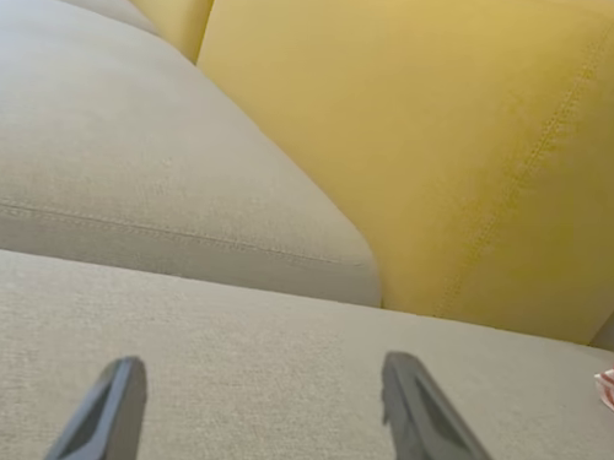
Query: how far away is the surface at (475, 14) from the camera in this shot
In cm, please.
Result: 76.5 centimeters
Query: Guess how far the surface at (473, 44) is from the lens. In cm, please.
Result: 74.0 centimeters
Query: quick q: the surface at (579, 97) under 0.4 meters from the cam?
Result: nope
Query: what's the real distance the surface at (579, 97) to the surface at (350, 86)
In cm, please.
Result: 36.5 centimeters
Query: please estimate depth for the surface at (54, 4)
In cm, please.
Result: 127.8 centimeters
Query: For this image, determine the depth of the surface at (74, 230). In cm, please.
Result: 51.2 centimeters
